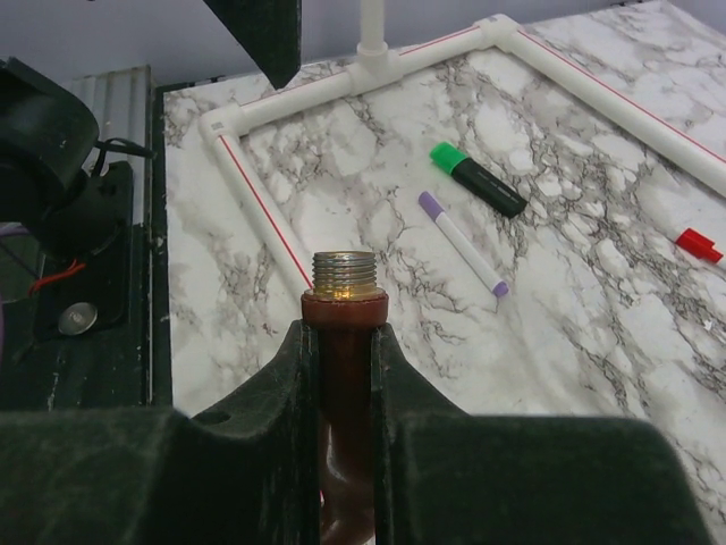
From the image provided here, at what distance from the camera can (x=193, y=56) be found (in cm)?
57.5

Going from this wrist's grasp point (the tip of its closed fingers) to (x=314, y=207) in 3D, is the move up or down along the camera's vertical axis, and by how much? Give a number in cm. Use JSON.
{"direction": "up", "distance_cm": 8.4}

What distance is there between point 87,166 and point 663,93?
0.637 m

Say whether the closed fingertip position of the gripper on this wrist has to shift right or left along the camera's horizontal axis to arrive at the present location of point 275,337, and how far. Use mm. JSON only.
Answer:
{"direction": "left", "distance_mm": 65}

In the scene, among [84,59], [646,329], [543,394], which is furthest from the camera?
[84,59]

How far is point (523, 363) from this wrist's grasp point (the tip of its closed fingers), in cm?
21.5

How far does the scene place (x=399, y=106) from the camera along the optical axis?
0.506 meters

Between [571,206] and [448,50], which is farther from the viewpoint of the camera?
[448,50]

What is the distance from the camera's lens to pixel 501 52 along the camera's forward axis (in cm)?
56.1

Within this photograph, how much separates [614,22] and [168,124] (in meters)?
0.597

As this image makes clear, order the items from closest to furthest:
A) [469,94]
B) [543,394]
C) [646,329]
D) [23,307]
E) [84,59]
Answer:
[543,394] → [646,329] → [23,307] → [469,94] → [84,59]

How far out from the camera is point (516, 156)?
44.9cm

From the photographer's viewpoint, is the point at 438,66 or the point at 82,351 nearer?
the point at 82,351

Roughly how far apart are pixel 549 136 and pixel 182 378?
420mm

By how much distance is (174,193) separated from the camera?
1.442 ft

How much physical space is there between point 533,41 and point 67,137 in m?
0.498

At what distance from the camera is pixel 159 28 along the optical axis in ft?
1.774

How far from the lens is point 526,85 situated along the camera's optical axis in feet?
1.704

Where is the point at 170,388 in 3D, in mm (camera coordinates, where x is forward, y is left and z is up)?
(324, 144, -83)

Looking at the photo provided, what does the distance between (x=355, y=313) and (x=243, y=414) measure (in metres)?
0.055

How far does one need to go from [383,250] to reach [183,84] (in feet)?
1.283

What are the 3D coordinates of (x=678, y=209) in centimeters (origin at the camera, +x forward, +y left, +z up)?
(40.0, -28.5, 6.0)

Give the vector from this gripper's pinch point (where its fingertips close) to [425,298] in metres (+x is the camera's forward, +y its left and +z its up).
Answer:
(0.208, -0.053, 0.002)

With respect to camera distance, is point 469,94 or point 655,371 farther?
point 469,94

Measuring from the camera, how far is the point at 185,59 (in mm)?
577

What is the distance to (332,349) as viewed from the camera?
5.04 inches

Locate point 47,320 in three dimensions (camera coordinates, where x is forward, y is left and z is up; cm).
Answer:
(35.2, 25.6, -3.6)
